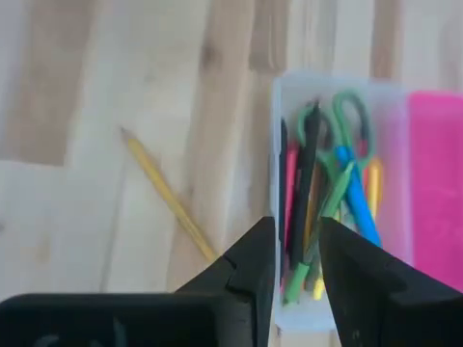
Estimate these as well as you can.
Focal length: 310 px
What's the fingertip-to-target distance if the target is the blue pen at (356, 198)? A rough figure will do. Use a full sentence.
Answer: The blue pen at (356, 198) is located 179 millimetres from the end effector's fingertips.
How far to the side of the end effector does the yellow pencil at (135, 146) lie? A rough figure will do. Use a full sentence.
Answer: In the left-right direction, the yellow pencil at (135, 146) is displaced from the claw by 117 millimetres to the left.
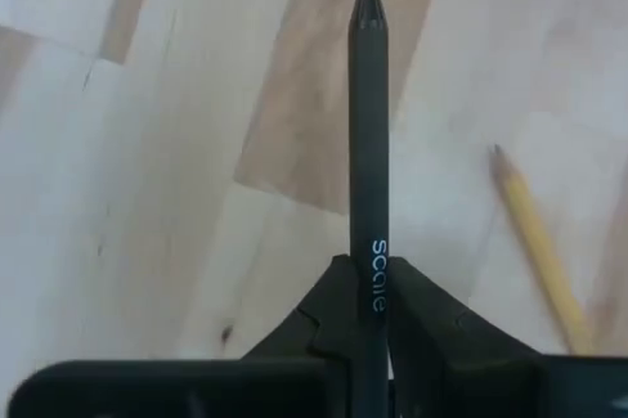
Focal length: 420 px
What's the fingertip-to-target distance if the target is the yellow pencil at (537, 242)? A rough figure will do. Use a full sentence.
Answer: The yellow pencil at (537, 242) is located 75 millimetres from the end effector's fingertips.
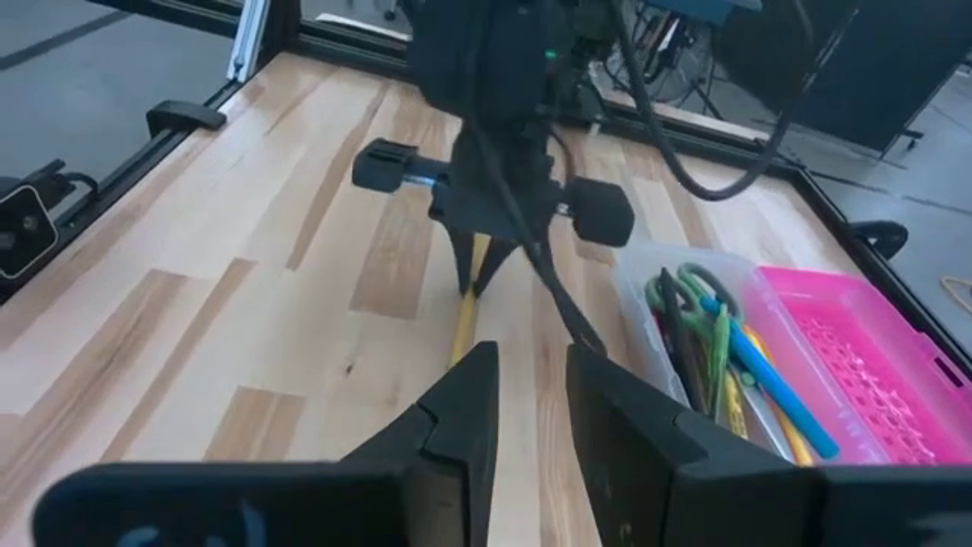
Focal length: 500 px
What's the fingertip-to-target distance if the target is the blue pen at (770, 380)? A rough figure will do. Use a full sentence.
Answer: The blue pen at (770, 380) is located 313 millimetres from the end effector's fingertips.
